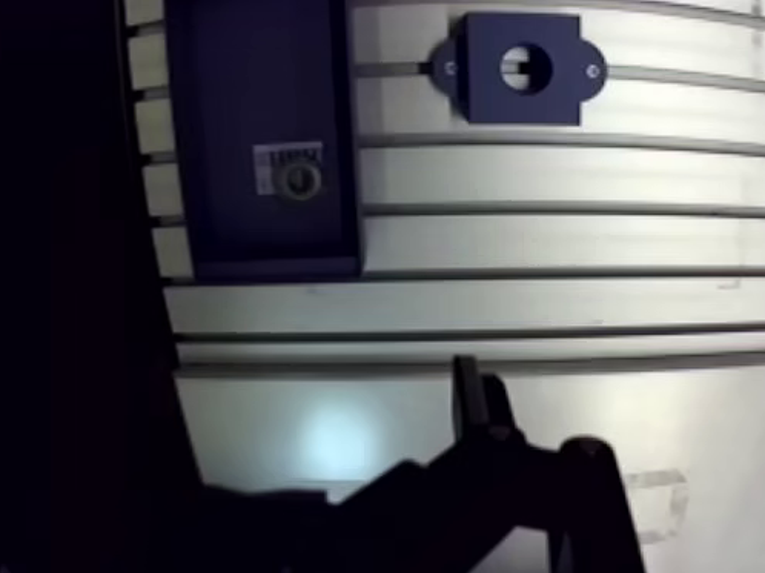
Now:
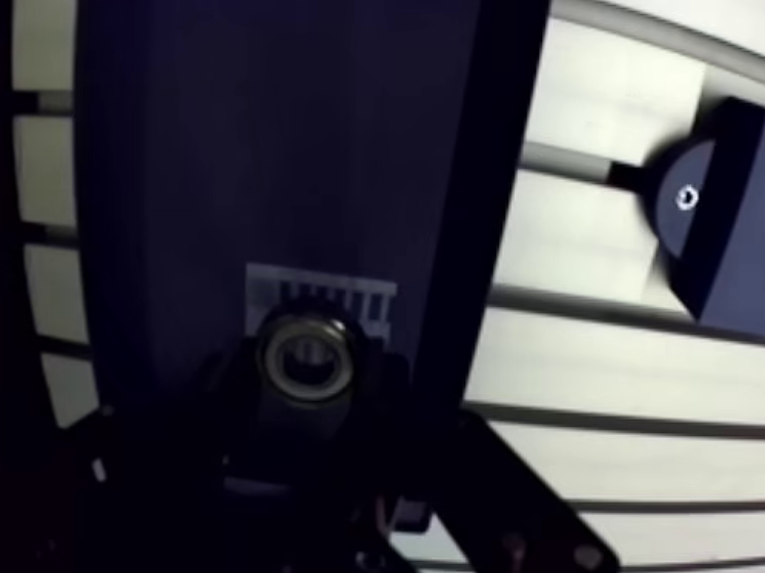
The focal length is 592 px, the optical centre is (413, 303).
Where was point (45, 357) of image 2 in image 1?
[154, 230]
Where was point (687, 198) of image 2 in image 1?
[451, 68]
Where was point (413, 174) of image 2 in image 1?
[319, 89]
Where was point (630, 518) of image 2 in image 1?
[514, 284]
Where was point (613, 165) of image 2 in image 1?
[418, 65]
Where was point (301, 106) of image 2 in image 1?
[266, 71]
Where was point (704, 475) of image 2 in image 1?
[550, 244]
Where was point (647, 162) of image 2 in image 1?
[430, 58]
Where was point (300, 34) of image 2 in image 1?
[260, 41]
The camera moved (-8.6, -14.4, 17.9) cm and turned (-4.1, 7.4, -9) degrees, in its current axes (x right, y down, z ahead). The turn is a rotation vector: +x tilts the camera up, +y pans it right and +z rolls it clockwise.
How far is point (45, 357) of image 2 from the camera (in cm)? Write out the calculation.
In image 1: (154, 230)
Lens distortion: too large to triangulate
Estimated depth ≈ 21.4 cm
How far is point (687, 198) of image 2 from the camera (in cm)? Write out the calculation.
In image 1: (451, 68)
Lens distortion: too large to triangulate
Estimated depth ≈ 17.9 cm
